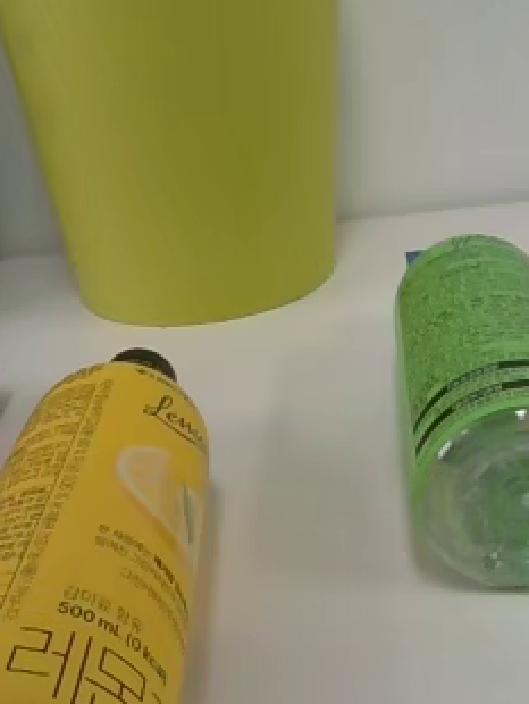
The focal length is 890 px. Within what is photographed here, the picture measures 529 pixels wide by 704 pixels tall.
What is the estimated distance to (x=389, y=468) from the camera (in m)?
0.338

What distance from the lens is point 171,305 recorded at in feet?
1.605

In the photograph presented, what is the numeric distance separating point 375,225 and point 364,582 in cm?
38.4

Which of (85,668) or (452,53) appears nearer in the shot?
(85,668)

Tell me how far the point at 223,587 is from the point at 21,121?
42.8 centimetres

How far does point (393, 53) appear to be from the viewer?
0.598m

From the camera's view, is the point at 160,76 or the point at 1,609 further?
the point at 160,76

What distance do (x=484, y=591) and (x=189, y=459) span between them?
0.320 feet

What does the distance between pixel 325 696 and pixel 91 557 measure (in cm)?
8.0

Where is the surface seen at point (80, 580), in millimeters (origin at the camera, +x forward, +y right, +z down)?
(192, -41, 50)

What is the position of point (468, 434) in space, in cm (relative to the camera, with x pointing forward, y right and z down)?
(24.4, 5.5, 2.3)

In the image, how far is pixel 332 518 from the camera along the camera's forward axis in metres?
0.311

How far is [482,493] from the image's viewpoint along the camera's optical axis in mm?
251

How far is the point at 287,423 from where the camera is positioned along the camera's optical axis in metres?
0.379

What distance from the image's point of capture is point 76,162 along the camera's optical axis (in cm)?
46.8

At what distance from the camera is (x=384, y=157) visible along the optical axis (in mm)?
628

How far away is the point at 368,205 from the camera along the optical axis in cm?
64.3

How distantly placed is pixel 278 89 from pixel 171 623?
12.71 inches

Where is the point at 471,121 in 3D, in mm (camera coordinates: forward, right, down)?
(618, 139, -155)

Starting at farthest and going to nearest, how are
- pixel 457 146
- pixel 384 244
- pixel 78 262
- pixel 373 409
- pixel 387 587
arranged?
pixel 457 146
pixel 384 244
pixel 78 262
pixel 373 409
pixel 387 587

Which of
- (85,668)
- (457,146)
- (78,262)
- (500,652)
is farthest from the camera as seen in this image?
(457,146)

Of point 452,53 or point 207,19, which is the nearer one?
point 207,19
